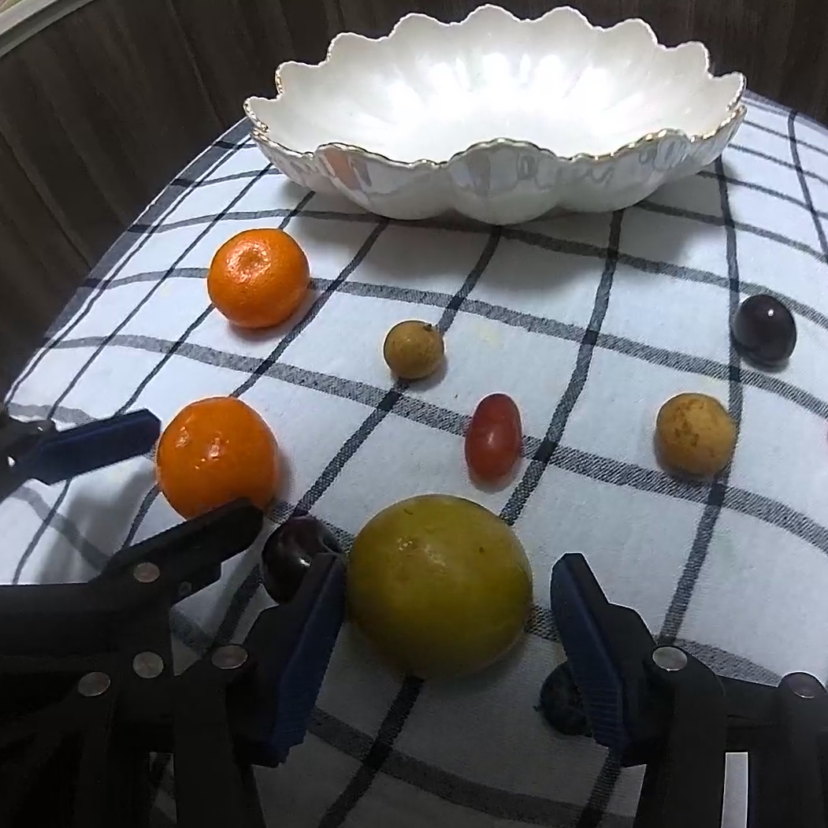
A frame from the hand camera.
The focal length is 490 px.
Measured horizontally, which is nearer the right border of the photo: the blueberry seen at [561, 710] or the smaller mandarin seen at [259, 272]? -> the blueberry
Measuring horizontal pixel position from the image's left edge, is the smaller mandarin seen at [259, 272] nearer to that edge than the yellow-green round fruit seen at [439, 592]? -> yes
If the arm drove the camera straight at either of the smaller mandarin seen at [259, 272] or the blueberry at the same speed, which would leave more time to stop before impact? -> the smaller mandarin
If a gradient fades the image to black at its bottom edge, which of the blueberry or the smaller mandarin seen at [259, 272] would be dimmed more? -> the blueberry
